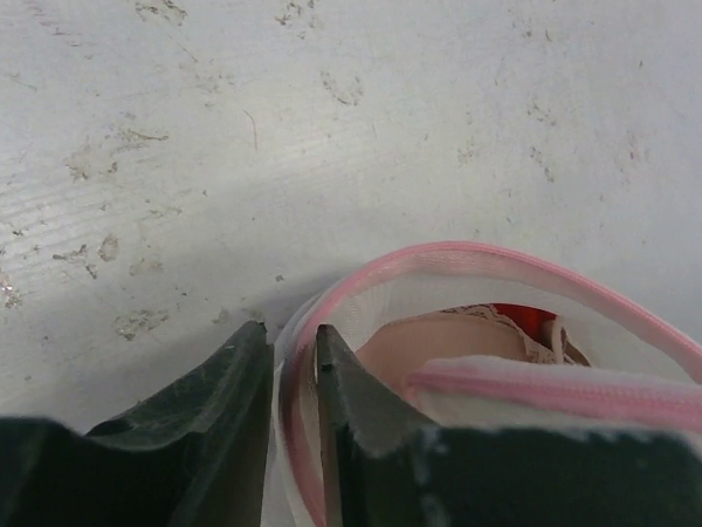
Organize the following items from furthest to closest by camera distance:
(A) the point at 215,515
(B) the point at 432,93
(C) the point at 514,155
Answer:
(C) the point at 514,155, (B) the point at 432,93, (A) the point at 215,515

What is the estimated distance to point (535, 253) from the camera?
33.7 centimetres

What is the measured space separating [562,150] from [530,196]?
0.048 meters

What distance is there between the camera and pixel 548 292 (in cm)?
21.0

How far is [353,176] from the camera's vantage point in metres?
0.261

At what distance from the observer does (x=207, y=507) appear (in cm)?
5.9

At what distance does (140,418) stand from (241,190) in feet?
0.533

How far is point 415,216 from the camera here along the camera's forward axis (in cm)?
28.3

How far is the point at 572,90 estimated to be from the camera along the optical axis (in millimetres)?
366

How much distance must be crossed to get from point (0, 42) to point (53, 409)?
138mm

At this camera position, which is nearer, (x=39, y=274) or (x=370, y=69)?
(x=39, y=274)

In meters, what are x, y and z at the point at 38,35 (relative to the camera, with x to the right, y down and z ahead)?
(-0.119, -0.087, 0.184)

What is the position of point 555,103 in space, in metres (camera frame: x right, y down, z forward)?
(0.137, -0.107, 0.355)

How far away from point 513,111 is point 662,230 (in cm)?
18.6

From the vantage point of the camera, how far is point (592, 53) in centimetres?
38.1

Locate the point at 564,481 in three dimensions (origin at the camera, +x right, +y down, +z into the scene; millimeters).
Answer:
(13, 13, 32)

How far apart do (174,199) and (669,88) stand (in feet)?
1.386

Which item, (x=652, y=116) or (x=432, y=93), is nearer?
(x=432, y=93)

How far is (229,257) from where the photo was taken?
0.730ft

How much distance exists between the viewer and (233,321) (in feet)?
0.728

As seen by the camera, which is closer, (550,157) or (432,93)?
(432,93)

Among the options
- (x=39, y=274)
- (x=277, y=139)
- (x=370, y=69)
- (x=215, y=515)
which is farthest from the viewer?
(x=370, y=69)

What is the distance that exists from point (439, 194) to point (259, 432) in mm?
211
